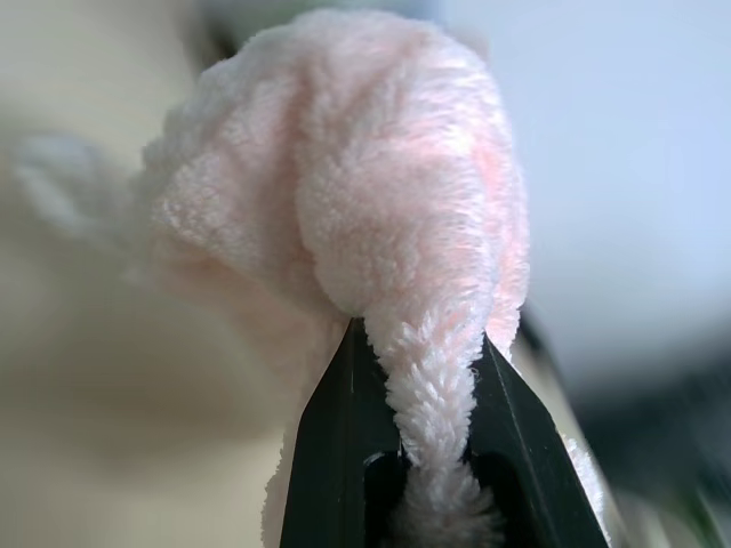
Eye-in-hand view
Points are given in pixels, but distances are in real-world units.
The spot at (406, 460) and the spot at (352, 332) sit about 2.0 centimeters from each other.
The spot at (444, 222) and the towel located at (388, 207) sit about 0.9 centimeters from each other.
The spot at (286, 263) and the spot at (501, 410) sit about 5.0 centimeters from each other.
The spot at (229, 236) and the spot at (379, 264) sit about 4.0 centimeters from each other.
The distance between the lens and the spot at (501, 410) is 6.2 centimeters.
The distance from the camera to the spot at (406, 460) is 5.9 centimeters.
